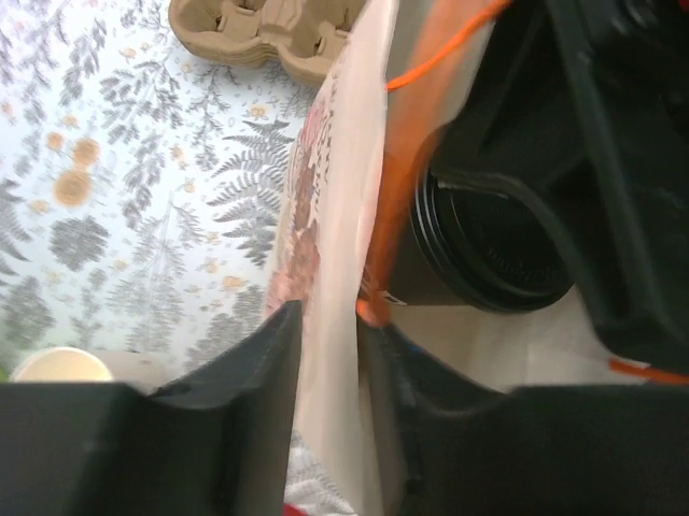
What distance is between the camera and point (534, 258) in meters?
0.16

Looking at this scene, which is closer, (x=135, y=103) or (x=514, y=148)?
(x=514, y=148)

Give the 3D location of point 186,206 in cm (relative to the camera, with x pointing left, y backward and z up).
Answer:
(15.6, -43.9, 5.7)

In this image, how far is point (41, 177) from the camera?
45.0 centimetres

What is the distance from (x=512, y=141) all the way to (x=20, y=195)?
1.685 ft

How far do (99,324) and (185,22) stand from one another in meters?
0.31

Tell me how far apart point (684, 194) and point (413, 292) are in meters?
0.15

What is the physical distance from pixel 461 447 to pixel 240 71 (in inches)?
18.97

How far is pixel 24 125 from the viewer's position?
45.7cm

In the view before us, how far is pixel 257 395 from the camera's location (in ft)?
0.23

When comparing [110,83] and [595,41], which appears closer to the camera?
[595,41]

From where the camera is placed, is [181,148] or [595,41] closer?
[595,41]

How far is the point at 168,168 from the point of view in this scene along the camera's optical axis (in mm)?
445

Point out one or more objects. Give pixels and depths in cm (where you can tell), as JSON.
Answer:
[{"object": "cardboard carrier", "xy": [270, 32], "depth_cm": 39.5}, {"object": "paper bag", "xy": [323, 215]}]

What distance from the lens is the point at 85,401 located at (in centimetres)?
3.3

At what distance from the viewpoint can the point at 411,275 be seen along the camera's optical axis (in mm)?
200

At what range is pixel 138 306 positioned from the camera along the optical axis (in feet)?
1.41

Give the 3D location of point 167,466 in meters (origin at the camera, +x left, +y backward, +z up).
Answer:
(0.016, -0.039, -0.019)
